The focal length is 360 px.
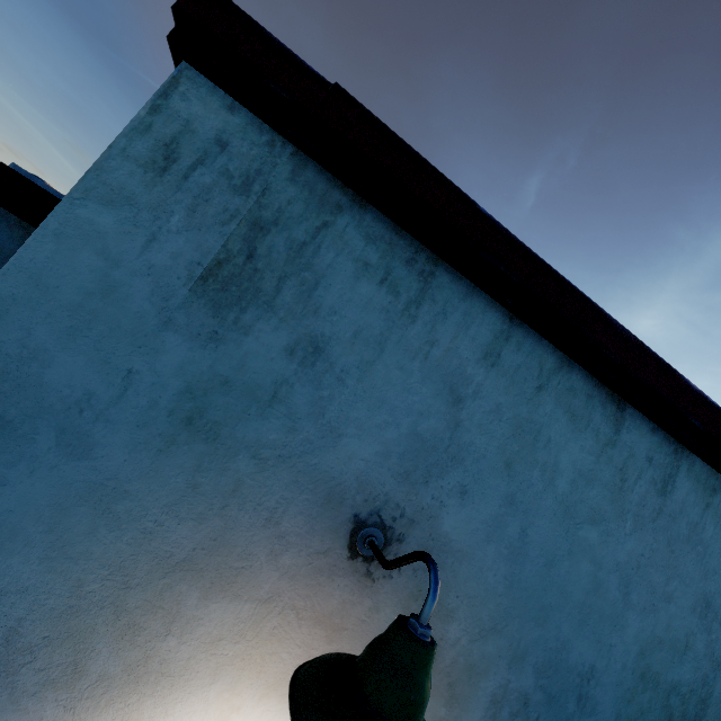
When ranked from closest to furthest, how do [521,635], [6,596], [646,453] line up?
[6,596]
[521,635]
[646,453]

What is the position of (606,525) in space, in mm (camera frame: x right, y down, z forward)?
(1224, 820, 1792)

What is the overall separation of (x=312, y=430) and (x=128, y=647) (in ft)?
3.12

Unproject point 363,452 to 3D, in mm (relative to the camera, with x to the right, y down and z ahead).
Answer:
(12, 379, 1486)

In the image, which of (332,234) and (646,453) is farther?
(646,453)

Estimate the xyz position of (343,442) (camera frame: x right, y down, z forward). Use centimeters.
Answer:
(-7, 33, 147)

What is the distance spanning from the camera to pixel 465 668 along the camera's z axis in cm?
156

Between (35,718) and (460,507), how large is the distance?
1.63 m

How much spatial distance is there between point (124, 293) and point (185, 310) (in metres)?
0.21

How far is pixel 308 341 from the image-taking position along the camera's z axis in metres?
1.45

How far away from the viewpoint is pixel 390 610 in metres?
1.49

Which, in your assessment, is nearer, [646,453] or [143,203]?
[143,203]

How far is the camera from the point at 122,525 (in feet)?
4.11

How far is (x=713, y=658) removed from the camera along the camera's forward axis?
1937 millimetres

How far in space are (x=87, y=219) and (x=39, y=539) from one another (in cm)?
109

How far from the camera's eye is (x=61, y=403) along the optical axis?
4.01 feet

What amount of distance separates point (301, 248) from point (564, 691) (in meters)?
2.34

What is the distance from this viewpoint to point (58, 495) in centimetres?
121

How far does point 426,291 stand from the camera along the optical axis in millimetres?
1594

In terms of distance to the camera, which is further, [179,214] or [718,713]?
[718,713]

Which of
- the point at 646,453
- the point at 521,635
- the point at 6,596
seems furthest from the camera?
the point at 646,453

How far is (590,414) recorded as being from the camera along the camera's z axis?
180 cm

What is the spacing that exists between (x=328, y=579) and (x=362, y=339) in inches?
38.1
